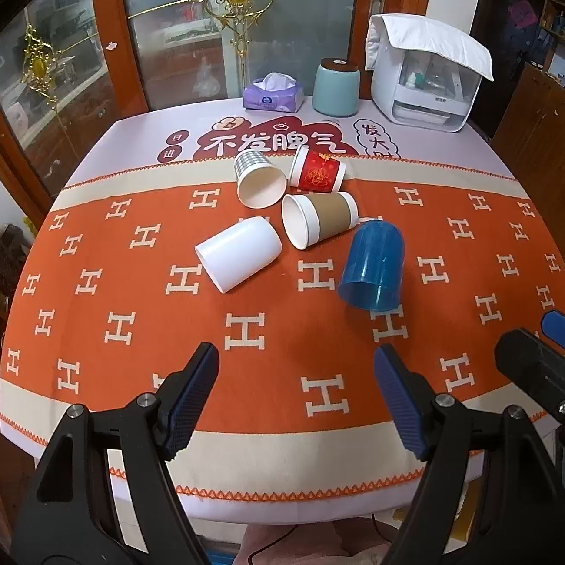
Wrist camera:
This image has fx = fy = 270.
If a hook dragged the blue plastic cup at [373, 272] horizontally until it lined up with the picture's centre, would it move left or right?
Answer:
left
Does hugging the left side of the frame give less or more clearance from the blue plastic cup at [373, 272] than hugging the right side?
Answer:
more
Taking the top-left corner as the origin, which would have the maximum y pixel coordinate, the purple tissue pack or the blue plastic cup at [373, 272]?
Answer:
the blue plastic cup
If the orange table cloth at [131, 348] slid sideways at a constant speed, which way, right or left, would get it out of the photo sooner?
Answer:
left
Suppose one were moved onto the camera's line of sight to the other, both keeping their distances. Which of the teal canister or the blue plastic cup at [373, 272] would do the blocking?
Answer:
the blue plastic cup
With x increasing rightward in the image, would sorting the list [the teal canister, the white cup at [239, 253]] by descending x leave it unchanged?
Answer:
yes
